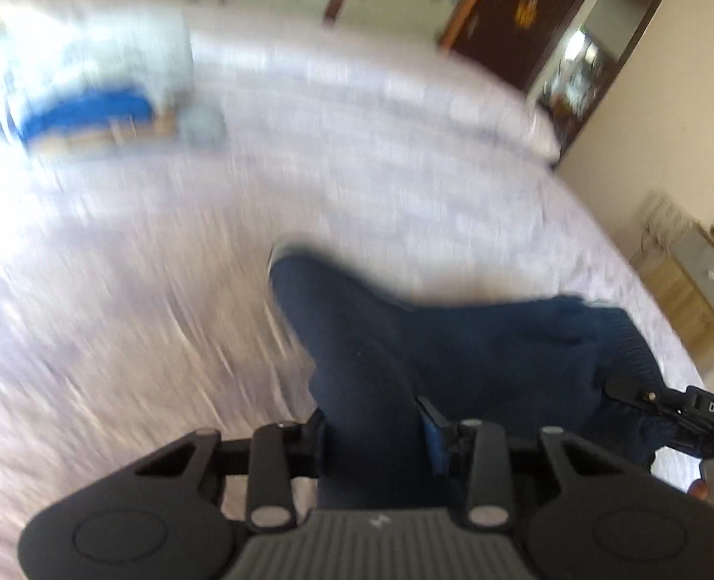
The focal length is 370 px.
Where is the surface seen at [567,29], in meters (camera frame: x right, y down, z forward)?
(1.602, -2.119, 2.021)

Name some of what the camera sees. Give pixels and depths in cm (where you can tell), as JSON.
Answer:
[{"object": "side cabinet", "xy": [708, 287]}, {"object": "lilac bedspread", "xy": [172, 277], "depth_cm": 27.1}, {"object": "navy pants", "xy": [420, 337]}]

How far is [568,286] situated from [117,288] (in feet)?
1.909

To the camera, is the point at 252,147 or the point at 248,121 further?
the point at 248,121

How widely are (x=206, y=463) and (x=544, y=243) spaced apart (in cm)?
64.8

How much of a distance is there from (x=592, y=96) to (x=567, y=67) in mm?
717

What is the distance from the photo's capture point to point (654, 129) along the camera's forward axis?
136.6cm

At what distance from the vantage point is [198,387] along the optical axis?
21.3cm

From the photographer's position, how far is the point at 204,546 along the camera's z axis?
47 mm

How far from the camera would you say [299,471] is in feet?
0.321

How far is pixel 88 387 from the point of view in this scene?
7.14 inches

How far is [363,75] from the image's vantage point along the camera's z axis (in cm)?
77.1

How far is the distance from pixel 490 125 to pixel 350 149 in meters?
0.590

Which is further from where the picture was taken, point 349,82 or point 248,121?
point 349,82

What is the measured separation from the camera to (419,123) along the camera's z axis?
33.35 inches

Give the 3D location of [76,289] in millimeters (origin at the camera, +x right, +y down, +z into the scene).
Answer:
(-218, -5, 227)

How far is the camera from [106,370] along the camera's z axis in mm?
195

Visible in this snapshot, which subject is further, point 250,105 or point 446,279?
point 250,105
